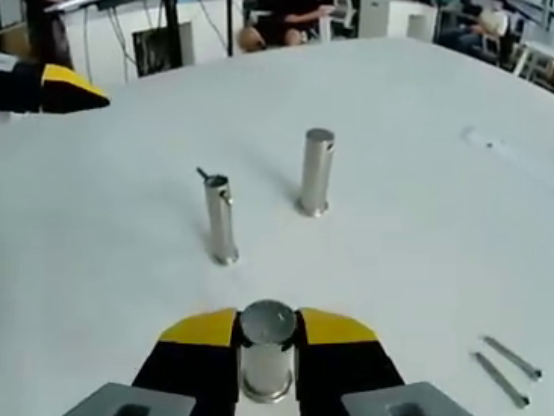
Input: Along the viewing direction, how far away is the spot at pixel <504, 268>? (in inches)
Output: 7.8
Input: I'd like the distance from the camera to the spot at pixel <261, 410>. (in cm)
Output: 13.4
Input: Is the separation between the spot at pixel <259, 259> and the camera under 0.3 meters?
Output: yes
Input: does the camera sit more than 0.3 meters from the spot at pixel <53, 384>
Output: no
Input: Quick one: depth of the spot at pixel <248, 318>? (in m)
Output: 0.110
